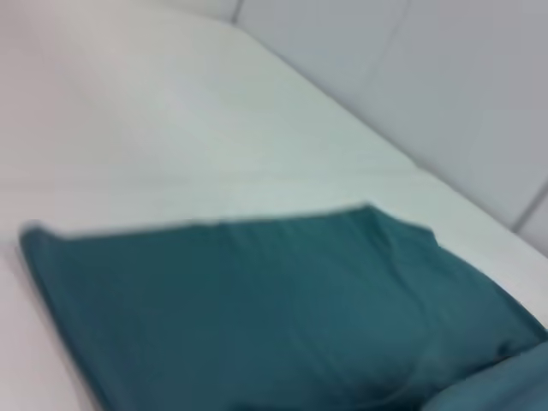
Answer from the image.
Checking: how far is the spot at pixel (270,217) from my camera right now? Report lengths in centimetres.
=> About 56.1 centimetres.
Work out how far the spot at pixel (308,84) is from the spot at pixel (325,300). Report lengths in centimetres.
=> Best guess: 73.8 centimetres.
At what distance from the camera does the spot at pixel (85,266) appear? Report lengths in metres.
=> Roughly 0.377 metres.
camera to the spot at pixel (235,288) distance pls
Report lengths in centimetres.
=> It's about 43.1 centimetres away.
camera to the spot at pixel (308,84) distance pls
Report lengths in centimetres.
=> I'd say 112.2 centimetres.
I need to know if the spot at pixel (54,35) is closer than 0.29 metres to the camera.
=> No
